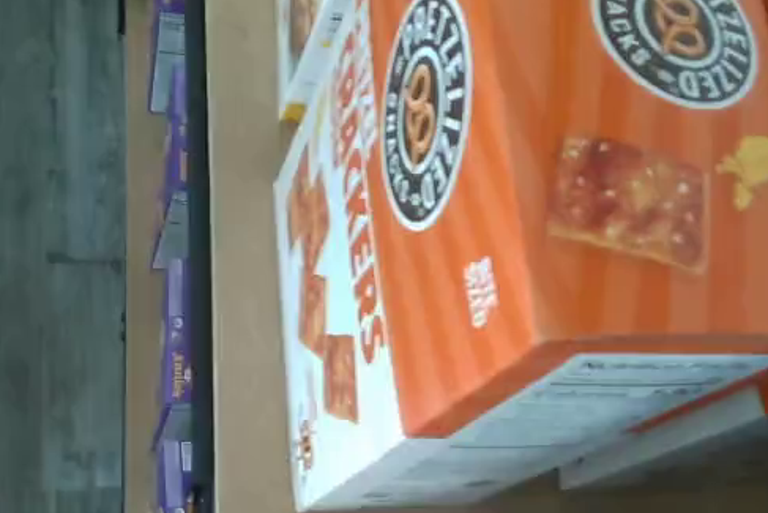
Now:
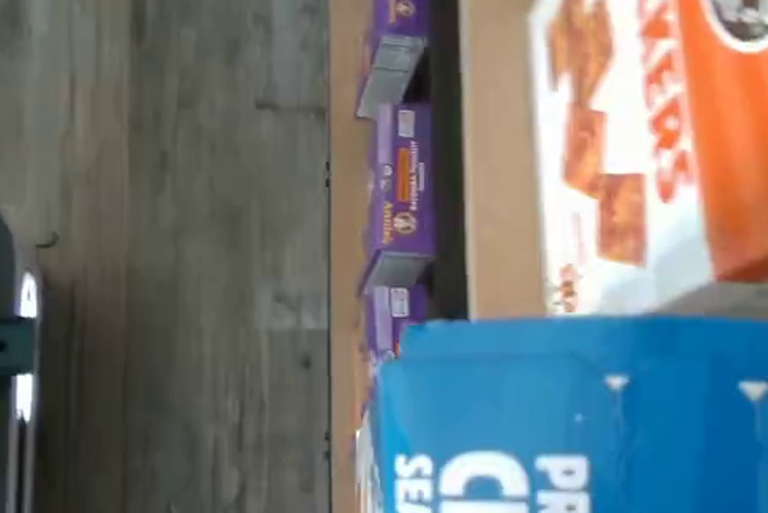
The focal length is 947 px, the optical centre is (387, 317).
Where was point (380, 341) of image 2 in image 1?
[170, 498]
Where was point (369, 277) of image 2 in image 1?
[162, 431]
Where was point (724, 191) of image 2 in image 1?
[408, 355]
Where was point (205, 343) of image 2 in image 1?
out of view
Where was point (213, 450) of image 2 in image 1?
out of view
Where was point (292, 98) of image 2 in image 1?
[87, 251]
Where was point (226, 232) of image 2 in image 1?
[12, 389]
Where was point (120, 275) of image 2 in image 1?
out of view
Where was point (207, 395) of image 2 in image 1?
out of view
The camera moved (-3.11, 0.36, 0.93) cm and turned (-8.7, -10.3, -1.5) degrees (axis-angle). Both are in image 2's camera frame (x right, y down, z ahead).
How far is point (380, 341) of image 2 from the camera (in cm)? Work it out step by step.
In image 1: (170, 498)
Lens distortion: small
Without the rotation = (170, 498) rotated by (8.7, 10.3, 1.5) degrees = (344, 346)
Shift in x = 344 - 380 = -36 px
Pixels from centre = 344 - 387 = -43 px
Depth = (focal length * move right - pixels from centre * move ahead) / shift = (947 * (-3.11) - (-43) * 0.93) / (-36) = (-2945.17 - (-39.99)) / (-36) = -2905.18 / (-36) = 80.7 cm
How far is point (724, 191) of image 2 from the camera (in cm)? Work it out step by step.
In image 1: (408, 355)
Lens distortion: small
Without the rotation = (408, 355) rotated by (8.7, 10.3, 1.5) degrees = (583, 212)
Shift in x = 583 - 724 = -141 px
Pixels from centre = 583 - 387 = 196 px
Depth = (focal length * move right - pixels from centre * move ahead) / shift = (947 * (-3.11) - 196 * 0.93) / (-141) = (-2945.17 - 182.28) / (-141) = -3127.45 / (-141) = 22.2 cm
